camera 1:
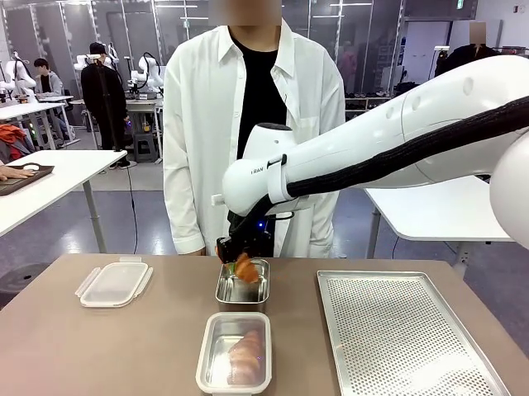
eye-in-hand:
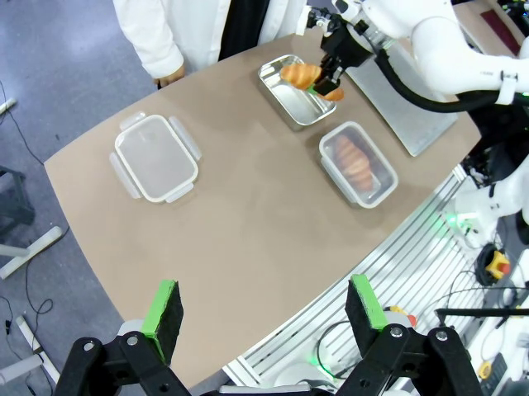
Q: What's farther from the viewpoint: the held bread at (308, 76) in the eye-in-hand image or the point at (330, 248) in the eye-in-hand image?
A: The point at (330, 248) in the eye-in-hand image.
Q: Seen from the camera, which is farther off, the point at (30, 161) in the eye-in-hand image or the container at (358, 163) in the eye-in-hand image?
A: That would be the point at (30, 161) in the eye-in-hand image.
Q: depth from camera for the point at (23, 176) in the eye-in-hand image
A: I'd say 1329 mm.
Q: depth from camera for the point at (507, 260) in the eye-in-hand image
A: It's roughly 823 mm from the lens.
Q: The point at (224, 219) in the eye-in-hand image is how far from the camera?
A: Maybe 614 mm.
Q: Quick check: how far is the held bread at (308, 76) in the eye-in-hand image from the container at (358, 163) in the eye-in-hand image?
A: Around 232 mm.
